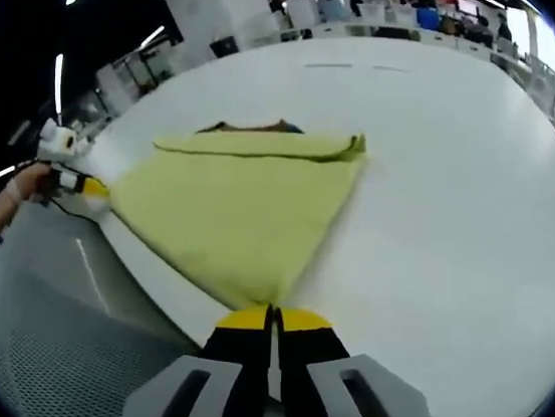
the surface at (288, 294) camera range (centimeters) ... 13.2
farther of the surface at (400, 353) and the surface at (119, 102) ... surface at (119, 102)
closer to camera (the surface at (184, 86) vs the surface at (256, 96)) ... surface at (256, 96)
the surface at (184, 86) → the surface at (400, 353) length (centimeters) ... 109.2
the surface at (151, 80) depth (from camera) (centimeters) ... 446.4
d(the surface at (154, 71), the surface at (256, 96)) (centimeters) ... 628.3
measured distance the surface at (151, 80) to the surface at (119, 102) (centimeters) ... 108.9
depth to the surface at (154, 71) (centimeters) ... 427.8
